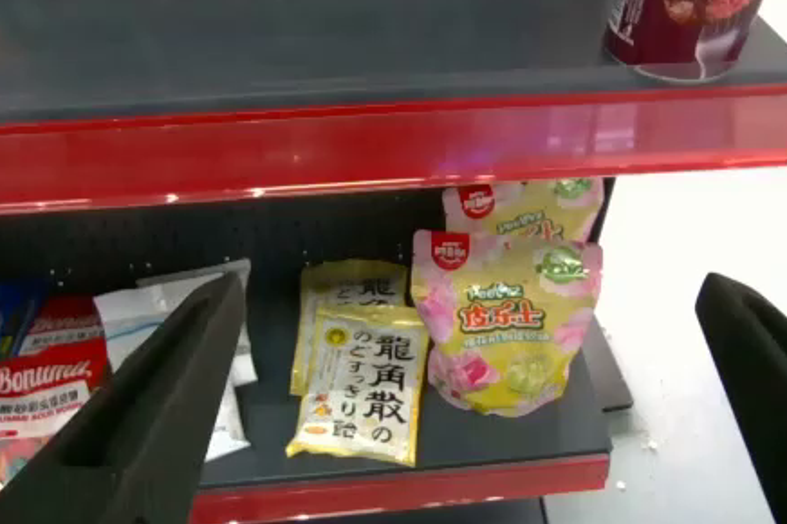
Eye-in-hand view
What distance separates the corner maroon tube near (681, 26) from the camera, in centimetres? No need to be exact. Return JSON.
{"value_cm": 26}
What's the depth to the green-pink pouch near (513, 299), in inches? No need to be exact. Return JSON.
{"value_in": 21}
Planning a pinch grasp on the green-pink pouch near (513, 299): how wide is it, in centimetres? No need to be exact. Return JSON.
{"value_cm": 16}
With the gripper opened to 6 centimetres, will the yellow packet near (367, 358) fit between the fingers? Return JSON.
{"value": false}
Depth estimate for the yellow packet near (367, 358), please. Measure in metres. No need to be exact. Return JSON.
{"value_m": 0.65}
